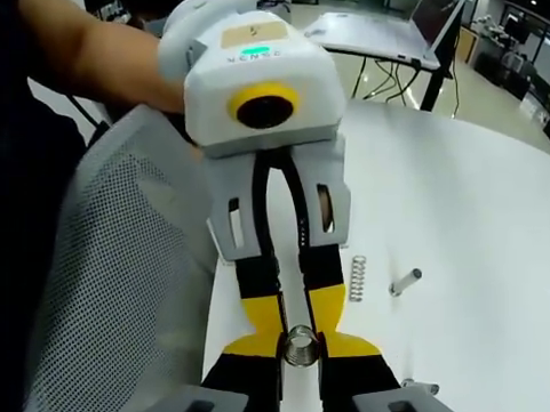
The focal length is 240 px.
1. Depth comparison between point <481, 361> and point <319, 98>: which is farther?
point <481, 361>
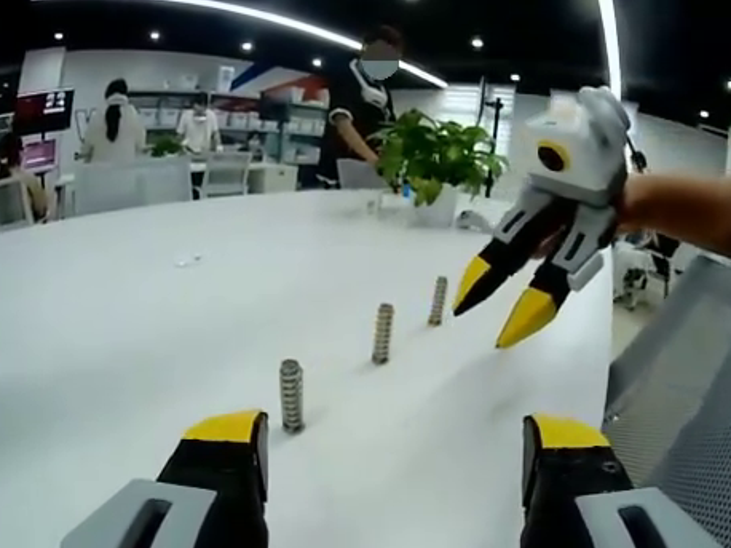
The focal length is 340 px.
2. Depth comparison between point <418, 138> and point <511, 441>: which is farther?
point <418, 138>
